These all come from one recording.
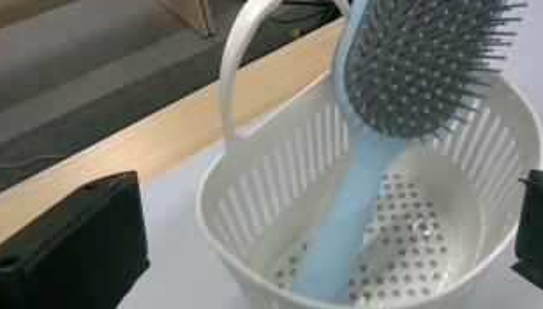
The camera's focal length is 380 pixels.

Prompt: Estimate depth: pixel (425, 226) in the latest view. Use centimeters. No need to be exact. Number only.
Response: 25

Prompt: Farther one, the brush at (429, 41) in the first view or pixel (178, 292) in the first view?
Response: pixel (178, 292) in the first view

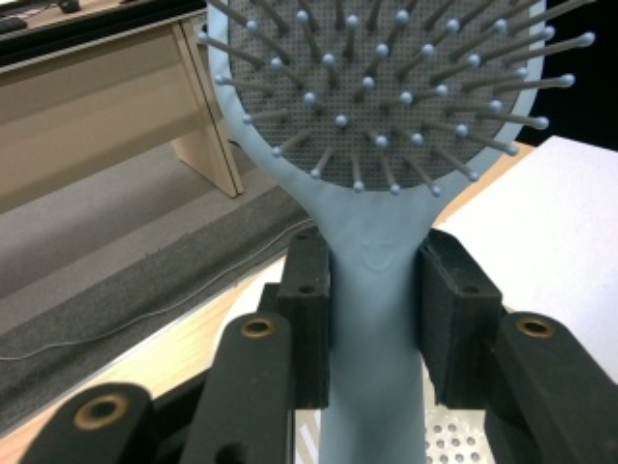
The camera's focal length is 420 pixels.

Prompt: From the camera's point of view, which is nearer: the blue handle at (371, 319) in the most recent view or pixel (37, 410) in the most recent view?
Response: blue handle at (371, 319) in the most recent view

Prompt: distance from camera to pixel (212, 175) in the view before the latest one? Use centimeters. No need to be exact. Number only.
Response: 17

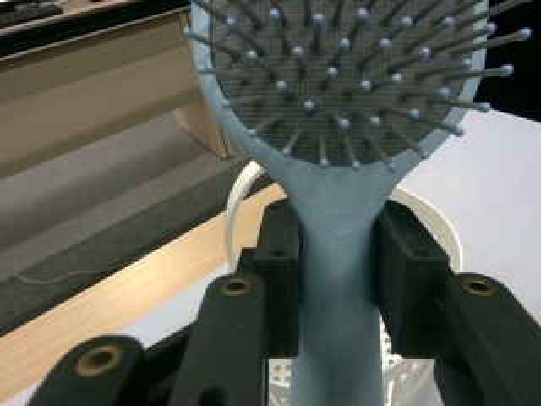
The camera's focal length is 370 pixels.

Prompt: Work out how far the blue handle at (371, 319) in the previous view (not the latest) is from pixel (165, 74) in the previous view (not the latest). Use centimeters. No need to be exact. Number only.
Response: 150

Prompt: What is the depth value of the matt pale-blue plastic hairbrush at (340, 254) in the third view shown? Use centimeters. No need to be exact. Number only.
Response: 9

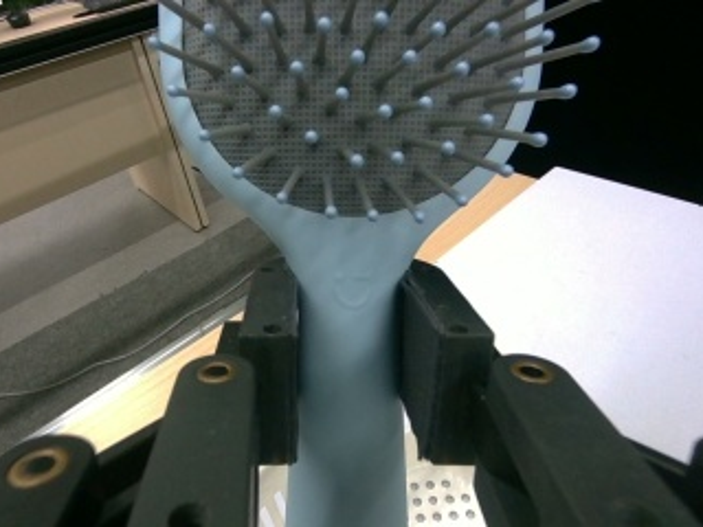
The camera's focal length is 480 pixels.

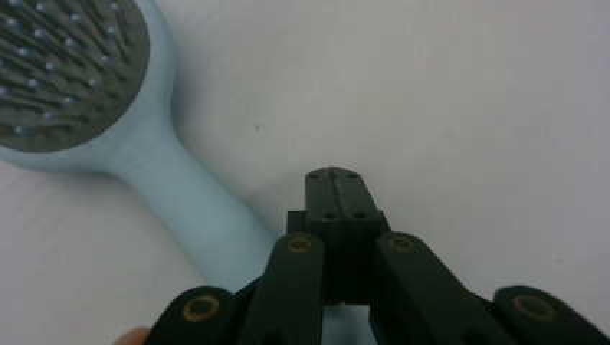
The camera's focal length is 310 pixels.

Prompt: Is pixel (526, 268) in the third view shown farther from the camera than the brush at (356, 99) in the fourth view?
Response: Yes.

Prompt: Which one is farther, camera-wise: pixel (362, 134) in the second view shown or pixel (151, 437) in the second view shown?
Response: pixel (362, 134) in the second view shown

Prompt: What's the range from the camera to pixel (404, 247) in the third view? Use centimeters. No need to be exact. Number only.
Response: 8

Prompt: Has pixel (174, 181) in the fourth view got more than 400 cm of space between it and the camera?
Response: No.

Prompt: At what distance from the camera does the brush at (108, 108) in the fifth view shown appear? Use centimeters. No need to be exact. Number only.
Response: 10

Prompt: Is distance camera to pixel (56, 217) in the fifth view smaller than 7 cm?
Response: No.

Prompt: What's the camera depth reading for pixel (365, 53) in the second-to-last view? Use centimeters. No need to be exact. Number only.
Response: 8

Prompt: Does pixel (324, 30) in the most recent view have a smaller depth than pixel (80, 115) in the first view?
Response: Yes.

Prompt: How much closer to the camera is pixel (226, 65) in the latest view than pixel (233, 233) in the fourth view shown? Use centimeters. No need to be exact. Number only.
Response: 161

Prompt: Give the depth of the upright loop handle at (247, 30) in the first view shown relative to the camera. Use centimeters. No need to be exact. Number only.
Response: 15

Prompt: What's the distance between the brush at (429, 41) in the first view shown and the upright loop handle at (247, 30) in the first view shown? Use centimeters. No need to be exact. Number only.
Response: 8

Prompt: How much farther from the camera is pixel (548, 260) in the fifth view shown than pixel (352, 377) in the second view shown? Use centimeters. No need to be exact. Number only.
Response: 2

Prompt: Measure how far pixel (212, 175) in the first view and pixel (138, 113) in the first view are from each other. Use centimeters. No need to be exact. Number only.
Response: 139

